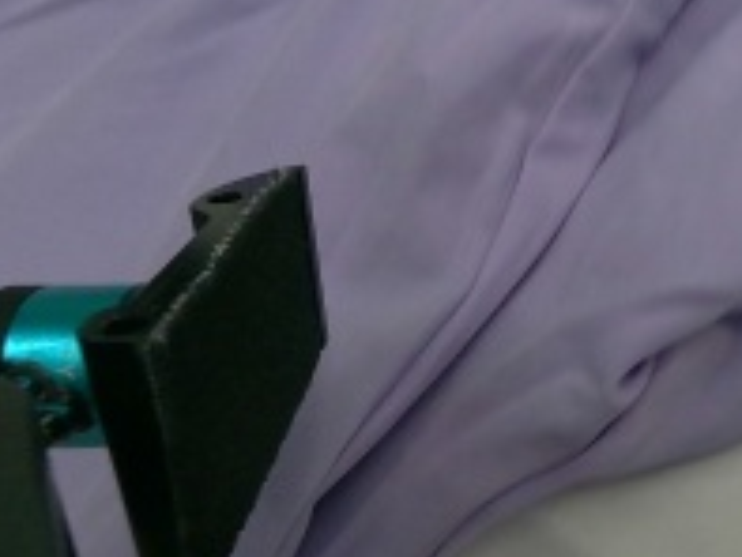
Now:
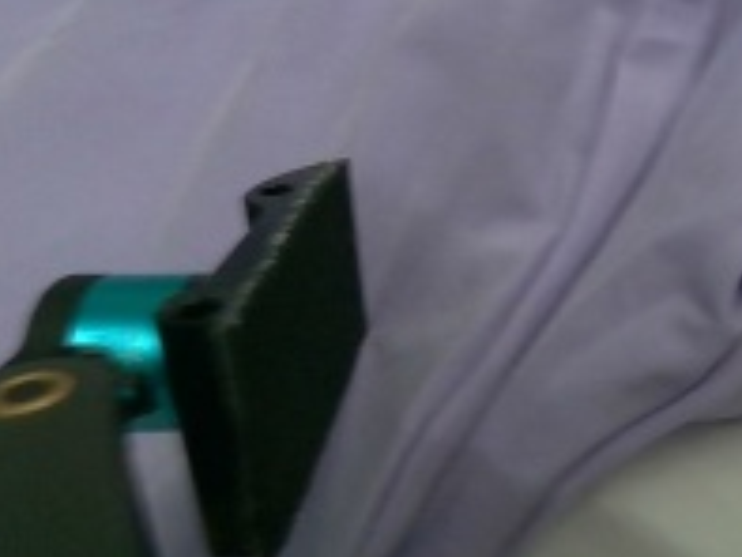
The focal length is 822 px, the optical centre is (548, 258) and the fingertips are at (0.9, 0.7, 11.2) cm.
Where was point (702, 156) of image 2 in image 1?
[603, 239]
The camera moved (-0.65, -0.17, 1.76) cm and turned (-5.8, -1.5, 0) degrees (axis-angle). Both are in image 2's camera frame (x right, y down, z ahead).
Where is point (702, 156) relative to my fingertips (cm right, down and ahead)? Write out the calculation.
Same point in image 1: (603, 239)
Lens distortion: small
Corrected for the turn = (603, 239) rotated by (5.8, 1.5, 0) degrees = (625, 155)
Parallax in x = 625 - 702 = -77 px
Pixels from centre = 625 - 548 = 77 px
Depth = (focal length * move right - pixels from centre * move ahead) / parallax = (822 * (-0.65) - 77 * 1.76) / (-77) = (-534.3 - 135.52) / (-77) = -669.82 / (-77) = 8.7 cm
Right of the camera = (x - centre x) * depth / focal length = (702 - 548) * 8.7 / 822 = 1.6 cm
Down from the camera = (y - centre y) * depth / focal length = (156 - 258) * 8.7 / 822 = -1.1 cm
Offset = (right, down, depth) - fingertips = (1.6, -1.1, 8.7) - (0.9, 0.7, 11.2) = (0.7, -1.8, -2.5) cm
Between the fingers? no
